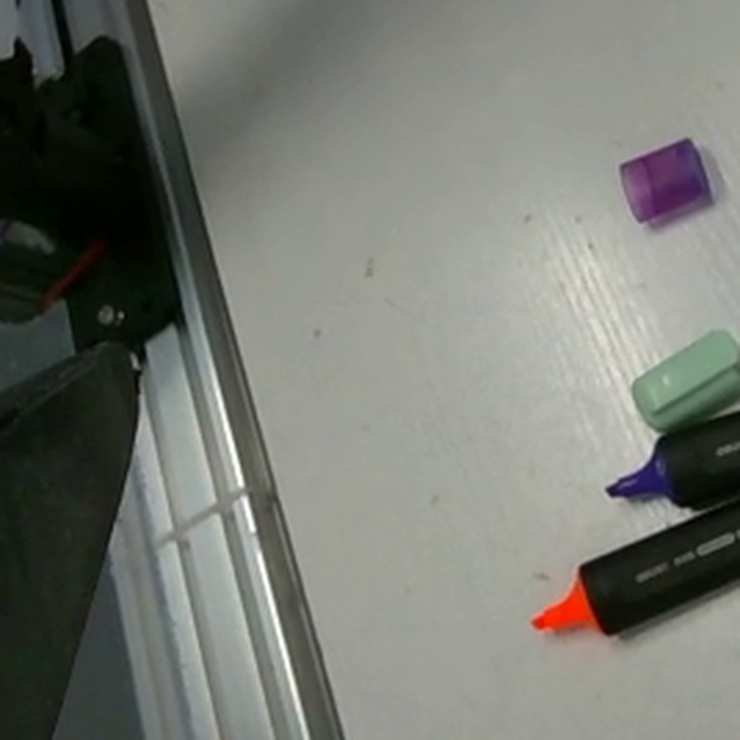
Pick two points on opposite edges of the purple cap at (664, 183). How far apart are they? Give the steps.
Physical size ≈ 3.3 cm
Opposite edges: (627, 198), (706, 167)
Apparent size = √((706 − 627)² + (198 − 167)²) = 85 px
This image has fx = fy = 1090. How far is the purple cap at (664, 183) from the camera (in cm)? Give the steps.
Depth = focal length × physical size ÷ apparent size = 1090 × 3.3 ÷ 85 = 42.3 cm
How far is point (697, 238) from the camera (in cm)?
42.8
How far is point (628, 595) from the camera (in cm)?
38.5
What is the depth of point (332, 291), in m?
0.517
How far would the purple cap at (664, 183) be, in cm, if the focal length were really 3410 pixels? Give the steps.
Depth = focal length × physical size ÷ apparent size = 3410 × 3.3 ÷ 85 = 132.4 cm
